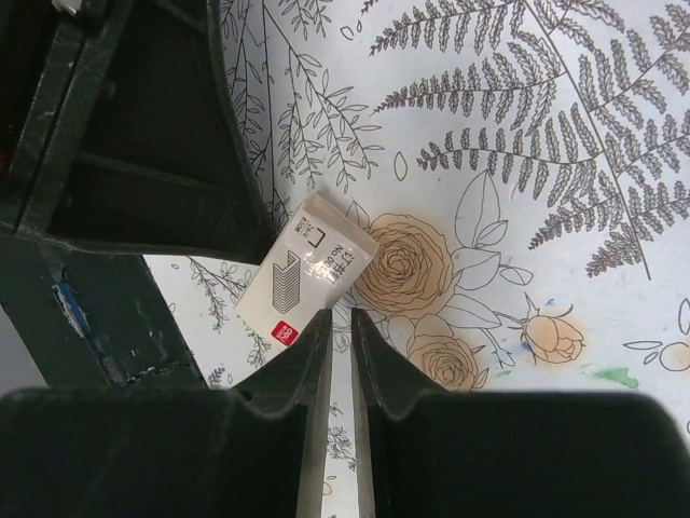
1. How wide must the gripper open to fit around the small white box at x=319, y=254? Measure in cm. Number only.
3.0
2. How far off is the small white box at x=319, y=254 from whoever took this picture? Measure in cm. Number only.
14.6
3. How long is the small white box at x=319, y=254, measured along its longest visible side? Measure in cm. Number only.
5.6
